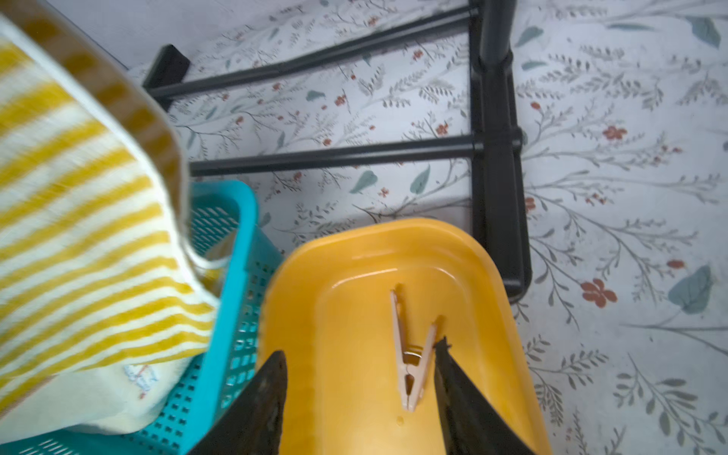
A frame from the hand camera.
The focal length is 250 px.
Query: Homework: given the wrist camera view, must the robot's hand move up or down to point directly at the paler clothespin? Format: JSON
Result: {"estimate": "down"}
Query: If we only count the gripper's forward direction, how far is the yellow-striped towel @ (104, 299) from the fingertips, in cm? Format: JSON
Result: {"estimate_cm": 7.8}
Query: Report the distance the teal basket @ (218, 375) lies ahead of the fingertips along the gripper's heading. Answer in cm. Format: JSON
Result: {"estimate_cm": 2.7}
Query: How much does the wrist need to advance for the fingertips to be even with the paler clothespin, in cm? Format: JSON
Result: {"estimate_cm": 6.5}
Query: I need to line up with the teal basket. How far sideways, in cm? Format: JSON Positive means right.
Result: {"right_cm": -7.9}
